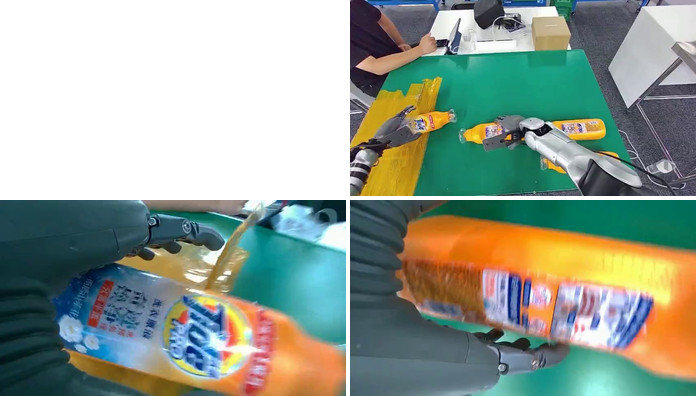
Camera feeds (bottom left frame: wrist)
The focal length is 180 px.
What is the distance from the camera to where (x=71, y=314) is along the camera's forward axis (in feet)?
0.441
